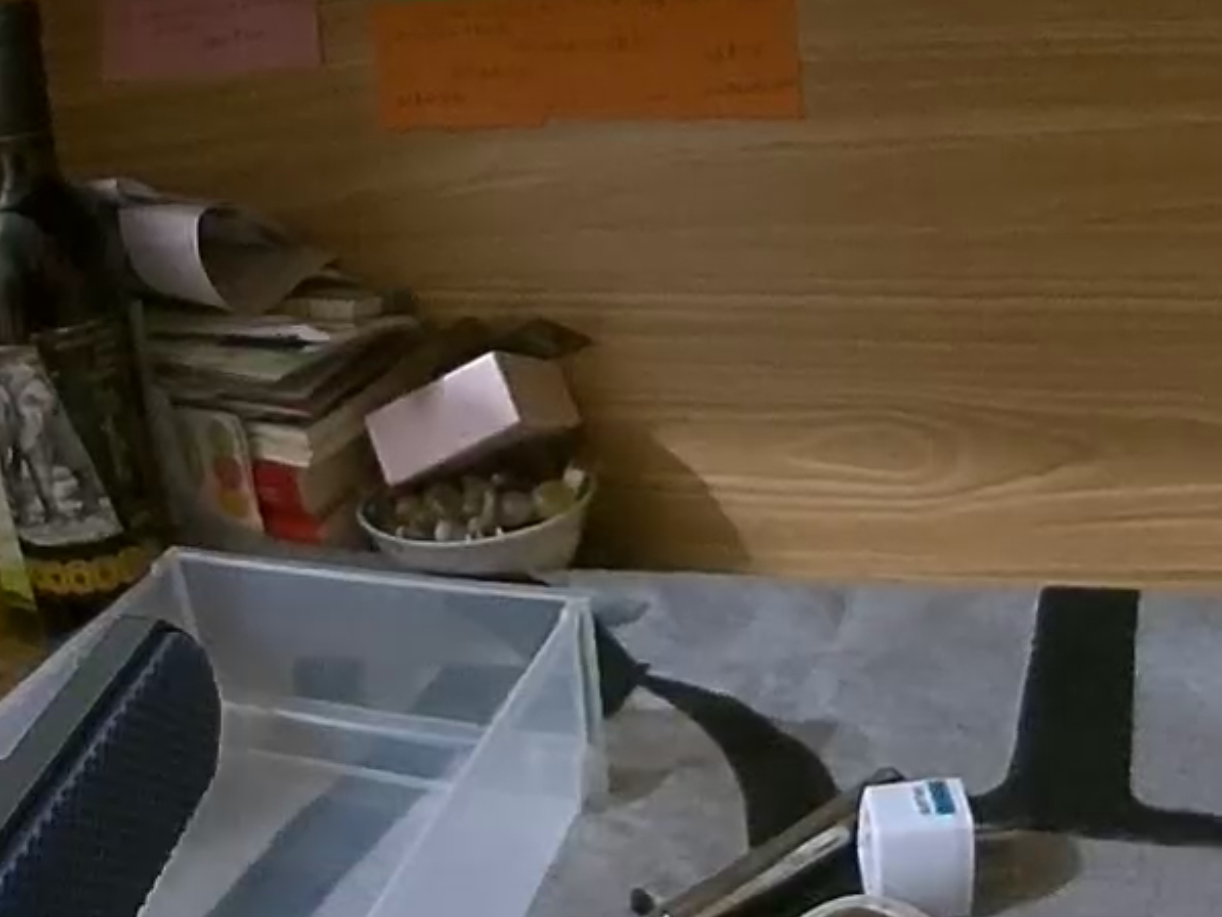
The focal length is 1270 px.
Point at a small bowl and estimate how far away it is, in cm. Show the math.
Pixel: (539, 551)
Edge pixels: (384, 556), (584, 525)
Span in the image = sqrt((584 - 384)^2 + (556 - 525)^2) = 202 px
Real span: about 8.9 cm
Depth = focal length * real span / span in the image = 1270 * 8.9 / 202 = 56.0 cm
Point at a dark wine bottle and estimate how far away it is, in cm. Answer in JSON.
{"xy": [50, 320], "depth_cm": 45.2}
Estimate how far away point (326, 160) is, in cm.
61.1
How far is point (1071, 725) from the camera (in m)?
0.424
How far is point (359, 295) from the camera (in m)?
0.600
